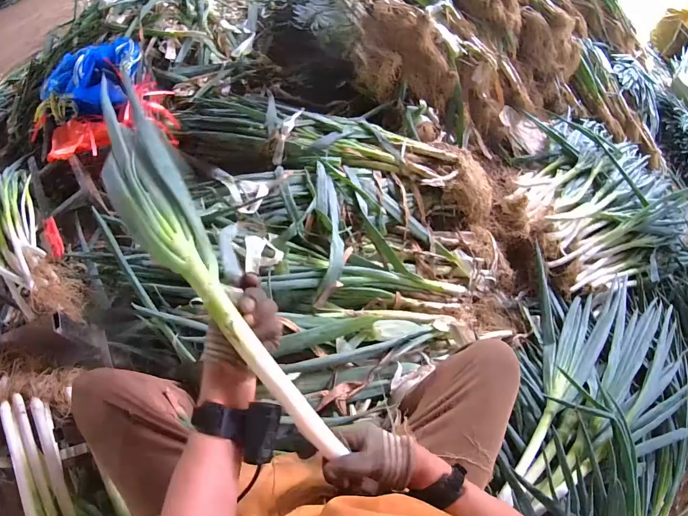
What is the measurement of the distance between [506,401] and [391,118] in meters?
1.073

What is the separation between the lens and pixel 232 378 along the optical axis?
1.245ft

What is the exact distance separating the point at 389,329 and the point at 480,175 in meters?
0.573

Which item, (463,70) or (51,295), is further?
(463,70)

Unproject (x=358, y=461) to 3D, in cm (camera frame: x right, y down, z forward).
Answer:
(2.1, 21.1, 34.7)

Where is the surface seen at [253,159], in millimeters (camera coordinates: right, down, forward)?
(-267, -301, 1076)

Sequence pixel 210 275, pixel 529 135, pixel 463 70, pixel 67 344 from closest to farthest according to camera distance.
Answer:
pixel 210 275 → pixel 67 344 → pixel 463 70 → pixel 529 135

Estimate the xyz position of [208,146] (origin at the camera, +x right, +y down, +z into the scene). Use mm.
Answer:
(-427, -368, 1108)

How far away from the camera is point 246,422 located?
356 millimetres

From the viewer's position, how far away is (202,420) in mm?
354

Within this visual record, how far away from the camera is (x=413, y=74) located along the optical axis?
4.056ft

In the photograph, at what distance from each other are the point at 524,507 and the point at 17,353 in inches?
42.99

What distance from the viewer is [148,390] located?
19.19 inches

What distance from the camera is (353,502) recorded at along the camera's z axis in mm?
280

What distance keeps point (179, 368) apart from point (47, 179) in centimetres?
82.2

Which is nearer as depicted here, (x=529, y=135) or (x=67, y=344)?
(x=67, y=344)

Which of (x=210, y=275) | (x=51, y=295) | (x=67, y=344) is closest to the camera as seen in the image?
(x=210, y=275)

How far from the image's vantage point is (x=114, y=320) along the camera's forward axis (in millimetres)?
869

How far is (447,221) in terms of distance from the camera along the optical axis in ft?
3.732

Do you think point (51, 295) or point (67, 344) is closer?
point (51, 295)

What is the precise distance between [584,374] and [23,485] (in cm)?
128.2

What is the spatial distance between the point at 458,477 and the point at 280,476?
23.6cm

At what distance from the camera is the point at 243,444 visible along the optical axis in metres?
0.351
